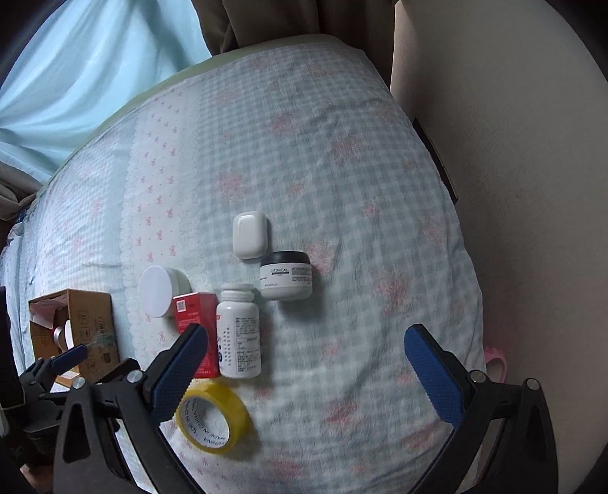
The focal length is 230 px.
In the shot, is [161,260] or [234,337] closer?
[234,337]

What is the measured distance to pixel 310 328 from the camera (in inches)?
9.89

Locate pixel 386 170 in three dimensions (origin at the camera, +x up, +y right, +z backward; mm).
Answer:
(118, 107, -274)

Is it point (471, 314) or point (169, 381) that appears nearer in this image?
point (169, 381)

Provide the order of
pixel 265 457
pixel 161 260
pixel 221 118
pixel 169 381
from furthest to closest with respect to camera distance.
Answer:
pixel 221 118
pixel 161 260
pixel 265 457
pixel 169 381

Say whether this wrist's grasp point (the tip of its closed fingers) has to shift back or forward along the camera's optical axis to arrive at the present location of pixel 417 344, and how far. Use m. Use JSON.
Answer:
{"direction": "back", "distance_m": 0.029}

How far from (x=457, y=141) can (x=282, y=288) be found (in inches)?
17.54

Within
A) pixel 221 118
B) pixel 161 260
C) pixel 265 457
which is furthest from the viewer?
pixel 221 118

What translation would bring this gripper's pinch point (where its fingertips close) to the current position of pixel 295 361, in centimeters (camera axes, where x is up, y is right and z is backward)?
(-7.8, -1.1, -11.8)

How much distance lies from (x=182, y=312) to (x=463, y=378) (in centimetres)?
26.7

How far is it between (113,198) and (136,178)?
73 millimetres

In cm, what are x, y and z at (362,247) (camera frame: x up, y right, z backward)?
(1.4, 6.5, -25.8)

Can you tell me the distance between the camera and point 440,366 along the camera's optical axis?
0.245ft

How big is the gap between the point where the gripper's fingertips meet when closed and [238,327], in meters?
0.122

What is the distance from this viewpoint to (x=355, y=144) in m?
0.285

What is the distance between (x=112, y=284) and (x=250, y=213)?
0.290 m

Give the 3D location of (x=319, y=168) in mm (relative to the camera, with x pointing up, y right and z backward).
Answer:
(118, 19, -282)

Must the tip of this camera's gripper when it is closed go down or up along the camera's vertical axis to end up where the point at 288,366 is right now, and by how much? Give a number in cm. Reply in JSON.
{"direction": "down", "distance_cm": 8.4}

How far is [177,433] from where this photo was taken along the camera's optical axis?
247 millimetres

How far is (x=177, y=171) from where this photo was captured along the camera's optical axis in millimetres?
316

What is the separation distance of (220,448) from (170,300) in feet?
0.642

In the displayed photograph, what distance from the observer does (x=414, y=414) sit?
0.698 ft

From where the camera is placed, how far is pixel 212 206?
0.295 meters

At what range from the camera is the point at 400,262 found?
249 mm

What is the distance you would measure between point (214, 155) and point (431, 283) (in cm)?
34.6

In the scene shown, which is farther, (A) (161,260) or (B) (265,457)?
(A) (161,260)

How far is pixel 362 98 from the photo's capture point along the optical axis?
0.995 feet
